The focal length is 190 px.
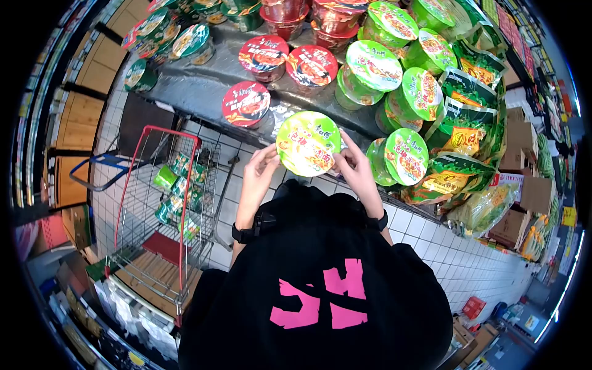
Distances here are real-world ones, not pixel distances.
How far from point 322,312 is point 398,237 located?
67.32 inches

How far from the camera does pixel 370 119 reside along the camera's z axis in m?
0.55

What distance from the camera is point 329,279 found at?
9.87 inches

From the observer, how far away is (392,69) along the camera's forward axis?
12.96 inches

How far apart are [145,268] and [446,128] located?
49.96 inches

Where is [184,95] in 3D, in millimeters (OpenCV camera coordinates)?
(-425, -319, 550)

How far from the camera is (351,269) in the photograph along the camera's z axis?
0.809ft

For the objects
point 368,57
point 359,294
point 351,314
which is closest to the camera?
point 351,314

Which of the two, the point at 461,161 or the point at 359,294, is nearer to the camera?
the point at 359,294

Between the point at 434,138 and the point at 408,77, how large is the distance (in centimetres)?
17.5

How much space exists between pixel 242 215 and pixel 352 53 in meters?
0.40

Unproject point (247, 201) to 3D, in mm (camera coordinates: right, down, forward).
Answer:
(-96, 35, 338)

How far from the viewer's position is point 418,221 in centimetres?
155.0

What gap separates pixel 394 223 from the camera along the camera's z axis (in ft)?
5.17

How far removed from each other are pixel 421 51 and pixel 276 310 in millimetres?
587

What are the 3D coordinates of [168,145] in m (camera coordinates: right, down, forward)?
(-1.069, -0.303, 1.251)

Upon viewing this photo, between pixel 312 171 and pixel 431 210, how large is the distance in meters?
0.57

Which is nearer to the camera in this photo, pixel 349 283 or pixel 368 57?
pixel 349 283

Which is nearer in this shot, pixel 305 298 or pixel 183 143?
pixel 305 298

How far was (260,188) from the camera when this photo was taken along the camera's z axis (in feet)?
1.11

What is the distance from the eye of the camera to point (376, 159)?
0.49 meters

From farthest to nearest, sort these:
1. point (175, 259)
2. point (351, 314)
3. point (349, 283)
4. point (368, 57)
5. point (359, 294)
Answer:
point (175, 259) > point (368, 57) > point (349, 283) > point (359, 294) > point (351, 314)

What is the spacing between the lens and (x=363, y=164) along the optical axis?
1.130 feet
